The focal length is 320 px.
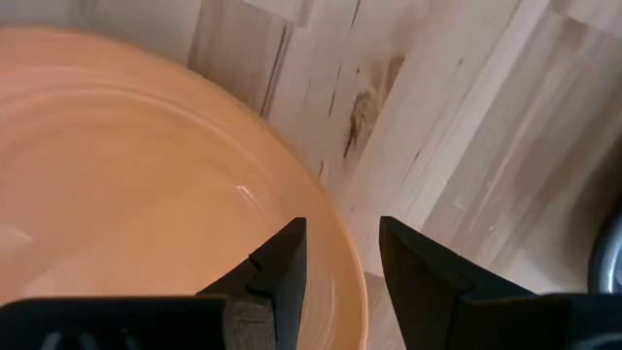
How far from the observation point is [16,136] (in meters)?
0.14

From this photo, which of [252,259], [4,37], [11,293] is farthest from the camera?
[11,293]

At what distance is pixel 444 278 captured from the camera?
0.07 m

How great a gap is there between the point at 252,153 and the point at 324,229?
4.9cm

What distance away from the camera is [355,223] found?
16.0cm

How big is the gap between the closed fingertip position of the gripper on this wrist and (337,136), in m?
0.05

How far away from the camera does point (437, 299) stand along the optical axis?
6.6cm

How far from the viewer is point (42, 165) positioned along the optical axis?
148 millimetres

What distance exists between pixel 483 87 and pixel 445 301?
4.25 inches

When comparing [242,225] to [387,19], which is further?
[242,225]

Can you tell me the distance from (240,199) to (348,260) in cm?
6.0

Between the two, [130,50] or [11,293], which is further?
[11,293]

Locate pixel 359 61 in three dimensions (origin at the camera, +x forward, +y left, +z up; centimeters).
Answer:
(13.4, -1.8, 4.9)

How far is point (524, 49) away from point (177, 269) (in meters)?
0.19

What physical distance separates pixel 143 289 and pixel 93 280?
27 millimetres

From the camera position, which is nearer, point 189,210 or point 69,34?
point 69,34

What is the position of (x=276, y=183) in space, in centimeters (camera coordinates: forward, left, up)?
(14.4, 1.8, -0.3)

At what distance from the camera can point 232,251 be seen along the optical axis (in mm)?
162

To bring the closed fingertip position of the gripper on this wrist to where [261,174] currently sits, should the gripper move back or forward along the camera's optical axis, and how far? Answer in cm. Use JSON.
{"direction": "forward", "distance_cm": 3.5}

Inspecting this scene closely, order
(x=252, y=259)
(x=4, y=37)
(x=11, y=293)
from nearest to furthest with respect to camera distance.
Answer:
(x=252, y=259) → (x=4, y=37) → (x=11, y=293)

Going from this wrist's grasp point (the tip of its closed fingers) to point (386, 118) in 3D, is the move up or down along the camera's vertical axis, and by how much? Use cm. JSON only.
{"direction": "up", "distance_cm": 4.5}

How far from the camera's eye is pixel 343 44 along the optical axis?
0.13 metres

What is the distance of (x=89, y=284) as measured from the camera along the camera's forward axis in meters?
0.17

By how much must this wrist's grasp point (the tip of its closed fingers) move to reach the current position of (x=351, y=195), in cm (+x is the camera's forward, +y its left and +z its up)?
(4.6, -0.7, 0.9)

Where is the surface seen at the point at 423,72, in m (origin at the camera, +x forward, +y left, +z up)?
(0.135, -0.046, 0.044)

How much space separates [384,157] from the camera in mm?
148
